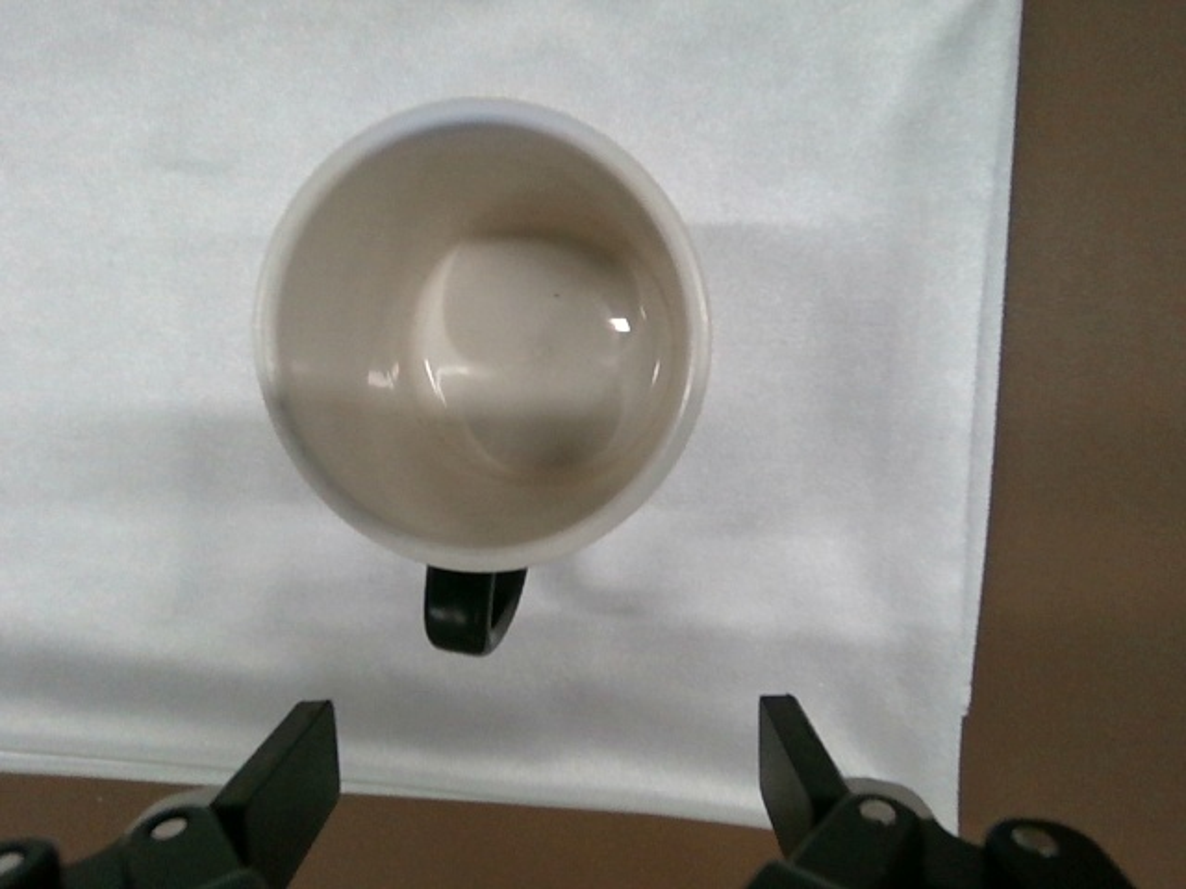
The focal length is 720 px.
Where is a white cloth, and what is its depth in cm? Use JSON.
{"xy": [188, 593], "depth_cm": 24.2}
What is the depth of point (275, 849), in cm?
11.9
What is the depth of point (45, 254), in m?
0.238
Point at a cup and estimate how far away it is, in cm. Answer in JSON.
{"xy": [484, 310], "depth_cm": 22.8}
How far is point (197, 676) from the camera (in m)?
0.241
